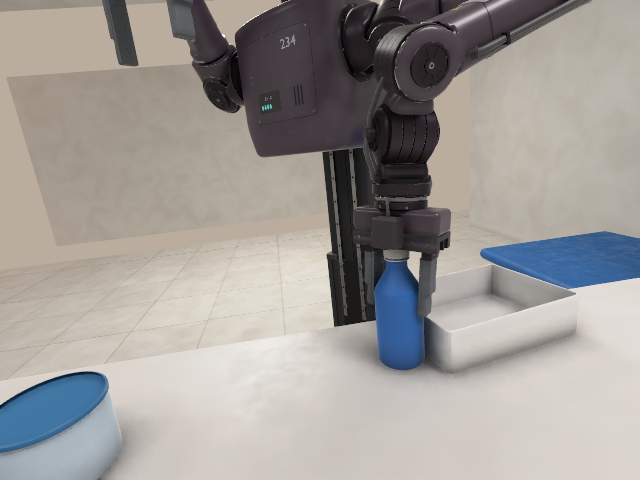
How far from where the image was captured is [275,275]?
3.627 meters

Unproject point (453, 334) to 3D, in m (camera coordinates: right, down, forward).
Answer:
(0.161, 0.114, 0.412)

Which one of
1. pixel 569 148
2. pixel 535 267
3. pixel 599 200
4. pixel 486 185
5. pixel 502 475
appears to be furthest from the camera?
pixel 486 185

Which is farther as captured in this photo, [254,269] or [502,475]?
[254,269]

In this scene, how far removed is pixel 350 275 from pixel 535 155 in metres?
3.416

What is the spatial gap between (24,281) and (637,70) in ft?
21.627

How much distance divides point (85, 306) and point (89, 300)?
167 mm

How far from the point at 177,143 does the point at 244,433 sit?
6891mm

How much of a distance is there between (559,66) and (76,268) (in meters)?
6.108

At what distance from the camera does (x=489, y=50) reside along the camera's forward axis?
1.110 feet

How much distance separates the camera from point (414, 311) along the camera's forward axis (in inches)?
16.68

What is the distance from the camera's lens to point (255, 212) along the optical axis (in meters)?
6.915

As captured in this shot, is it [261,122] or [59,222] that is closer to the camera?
[261,122]

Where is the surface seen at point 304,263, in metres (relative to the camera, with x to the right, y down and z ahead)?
(-0.178, 0.270, 3.928)

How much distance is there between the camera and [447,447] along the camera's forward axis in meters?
0.326

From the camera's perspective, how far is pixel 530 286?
545 mm

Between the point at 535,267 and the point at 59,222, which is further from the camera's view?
the point at 59,222

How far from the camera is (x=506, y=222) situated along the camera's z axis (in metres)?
4.036

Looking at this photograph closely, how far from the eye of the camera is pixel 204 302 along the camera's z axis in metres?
3.107

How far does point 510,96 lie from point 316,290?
295.8cm

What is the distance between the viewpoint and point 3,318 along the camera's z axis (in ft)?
10.595

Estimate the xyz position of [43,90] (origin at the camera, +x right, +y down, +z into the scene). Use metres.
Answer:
(-4.800, -2.595, 5.939)

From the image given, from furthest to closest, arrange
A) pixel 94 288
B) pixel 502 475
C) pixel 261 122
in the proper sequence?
pixel 94 288 > pixel 261 122 > pixel 502 475
